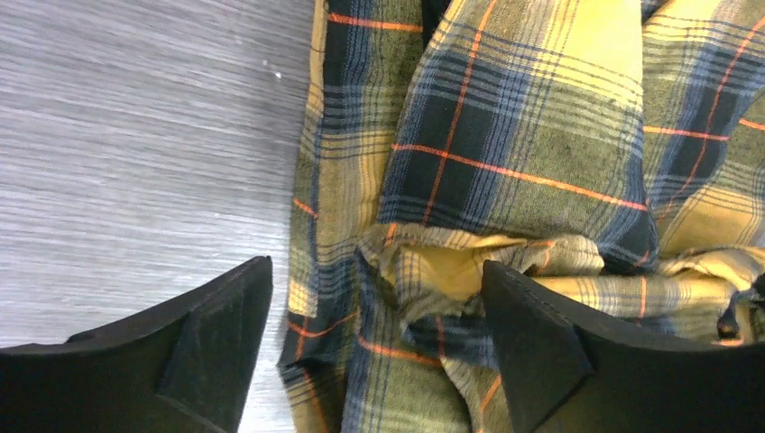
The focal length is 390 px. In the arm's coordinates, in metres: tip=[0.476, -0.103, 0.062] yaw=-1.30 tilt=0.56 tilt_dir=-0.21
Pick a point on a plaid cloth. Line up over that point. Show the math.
Plaid cloth: at (543, 144)
Where the gripper would land: (368, 252)
Error right in the image ≈ 0.071 m
Error up in the image ≈ 0.042 m
Image right, in the arm's axes = (cos(yaw), sin(yaw)) = (cos(-1.30), sin(-1.30)) = (0.267, -0.964)
Image up, in the arm's axes = (-sin(yaw), cos(yaw)) = (0.964, 0.267)
Move = error right * image right + error up * image up = 0.071 * (0.267, -0.964) + 0.042 * (0.964, 0.267) = (0.059, -0.057) m
Target = tip + move = (0.476, -0.103) + (0.059, -0.057) = (0.535, -0.160) m
Distance to move = sqrt(0.059^2 + (-0.057)^2) = 0.082 m
Lined up before the move (within 0.02 m)? 0.082 >= 0.02, so no
